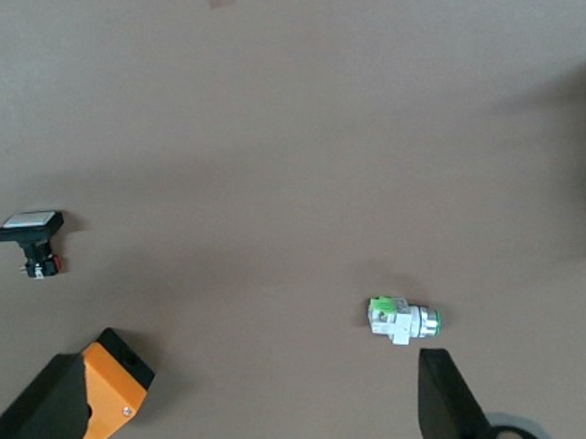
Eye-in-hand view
Scrolling through this picture from its upper end, which of the white cap at column 34, row 236 or the white-green switch do you come across first? -> the white cap
If pixel rows were numbered from the bottom of the photo upward, which of the white cap at column 34, row 236 or the white-green switch would sit on a lower-numbered row? -> the white-green switch
If I poke the left side of the white-green switch, as seen in the image, does it move closer to the white cap at column 34, row 236? -> no
Suppose this picture is shown in an ordinary, unmirrored preview. Does the white cap at column 34, row 236 appear on the right or left side of the white-green switch? -> left
